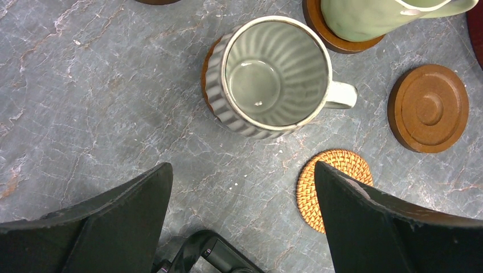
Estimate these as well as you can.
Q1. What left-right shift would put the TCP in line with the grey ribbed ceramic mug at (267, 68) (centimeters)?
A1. Right: 2.6 centimeters.

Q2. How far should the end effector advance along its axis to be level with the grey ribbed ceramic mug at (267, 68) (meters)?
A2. About 0.136 meters.

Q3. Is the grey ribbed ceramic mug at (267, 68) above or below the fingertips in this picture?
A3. Above.

